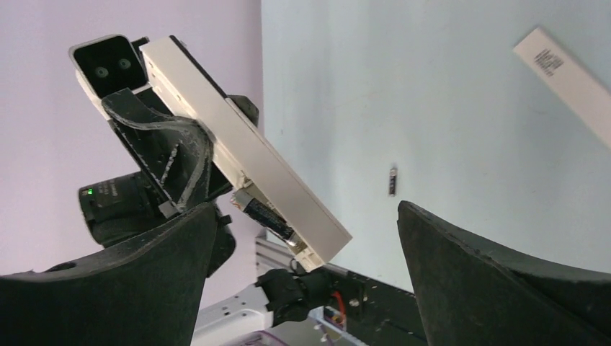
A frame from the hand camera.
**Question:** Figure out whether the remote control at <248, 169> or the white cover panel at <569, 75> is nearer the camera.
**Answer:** The remote control.

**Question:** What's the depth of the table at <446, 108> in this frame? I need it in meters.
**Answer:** 0.410 m.

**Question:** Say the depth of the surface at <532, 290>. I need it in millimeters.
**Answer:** 61 mm.

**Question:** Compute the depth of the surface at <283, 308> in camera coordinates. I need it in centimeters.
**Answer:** 50.7 cm.

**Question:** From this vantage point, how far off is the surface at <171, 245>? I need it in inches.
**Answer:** 4.0 in.

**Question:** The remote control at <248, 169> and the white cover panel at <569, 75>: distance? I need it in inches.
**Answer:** 13.3 in.

